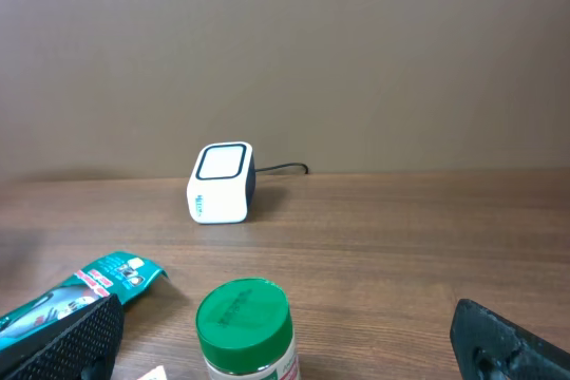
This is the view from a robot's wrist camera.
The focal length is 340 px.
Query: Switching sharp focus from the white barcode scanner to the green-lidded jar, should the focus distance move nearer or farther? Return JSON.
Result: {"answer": "nearer"}
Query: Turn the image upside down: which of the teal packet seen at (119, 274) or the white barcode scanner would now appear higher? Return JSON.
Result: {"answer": "the teal packet"}
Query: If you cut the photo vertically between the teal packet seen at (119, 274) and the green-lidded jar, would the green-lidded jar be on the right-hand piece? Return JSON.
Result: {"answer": "yes"}
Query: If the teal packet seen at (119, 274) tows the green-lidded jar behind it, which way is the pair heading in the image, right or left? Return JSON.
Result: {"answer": "left"}
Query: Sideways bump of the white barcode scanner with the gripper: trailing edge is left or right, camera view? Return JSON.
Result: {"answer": "right"}
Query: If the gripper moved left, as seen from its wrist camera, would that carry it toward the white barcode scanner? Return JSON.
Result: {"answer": "yes"}
